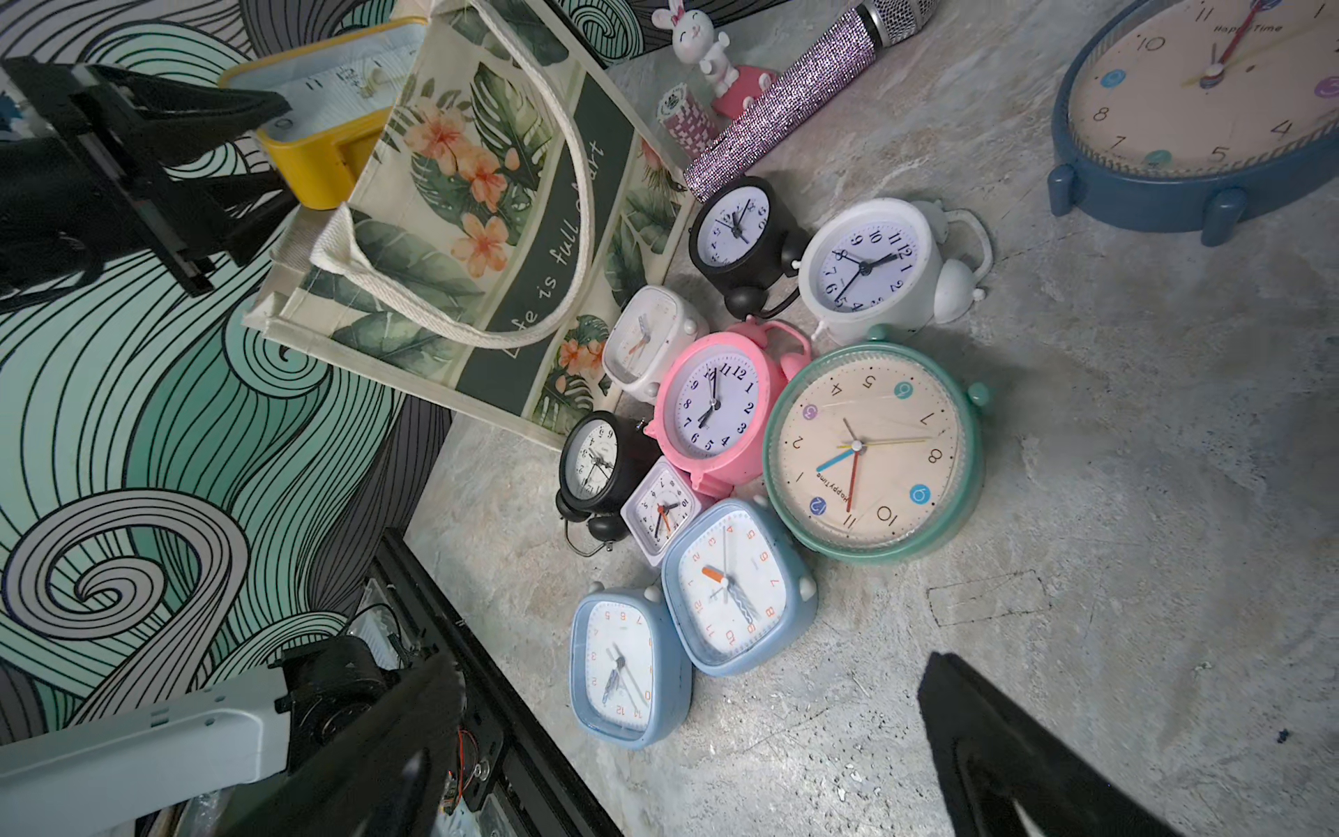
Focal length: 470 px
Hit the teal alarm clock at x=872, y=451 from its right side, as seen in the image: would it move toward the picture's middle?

Yes.

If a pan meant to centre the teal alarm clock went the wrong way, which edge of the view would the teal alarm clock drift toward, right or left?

Right.

